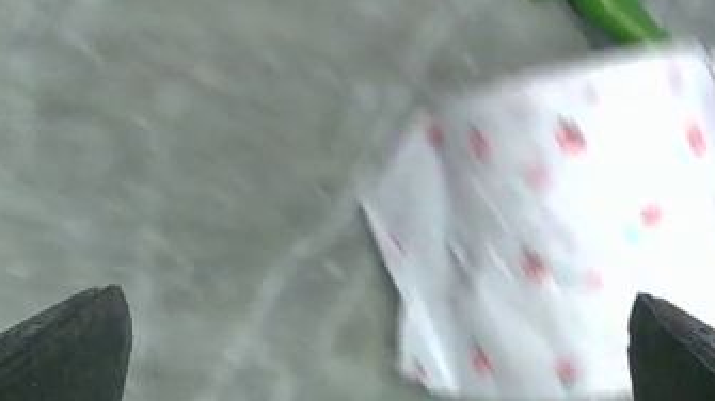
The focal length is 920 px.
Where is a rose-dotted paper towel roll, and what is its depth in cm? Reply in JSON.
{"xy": [558, 203], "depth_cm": 31.7}
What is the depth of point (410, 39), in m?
0.396
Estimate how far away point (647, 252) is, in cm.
31.3
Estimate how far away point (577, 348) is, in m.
0.318
